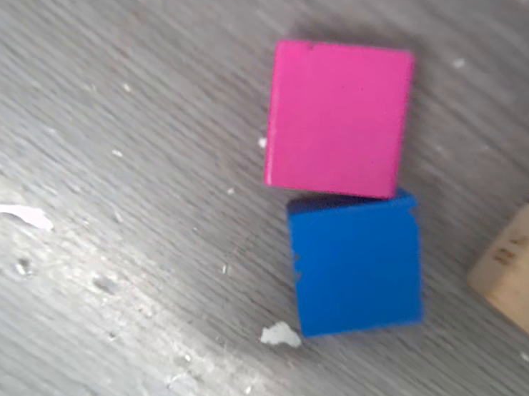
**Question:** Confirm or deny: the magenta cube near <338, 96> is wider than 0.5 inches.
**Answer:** Yep.

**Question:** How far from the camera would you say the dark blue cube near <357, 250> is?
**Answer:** 4.3 inches.

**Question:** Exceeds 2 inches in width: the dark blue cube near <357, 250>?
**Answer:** Nope.

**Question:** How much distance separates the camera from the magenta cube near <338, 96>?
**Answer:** 4.0 inches.

